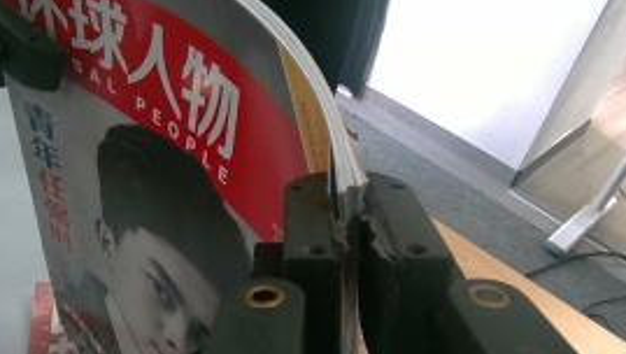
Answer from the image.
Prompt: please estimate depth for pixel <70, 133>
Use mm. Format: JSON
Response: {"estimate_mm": 208}

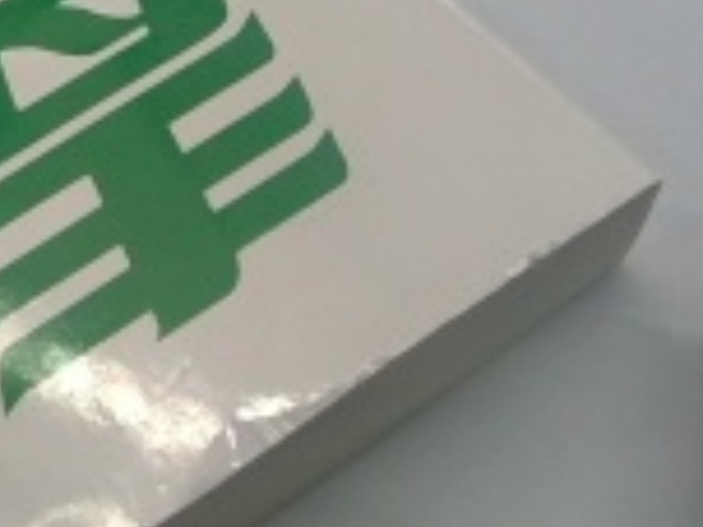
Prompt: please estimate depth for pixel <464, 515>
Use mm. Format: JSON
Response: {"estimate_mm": 102}

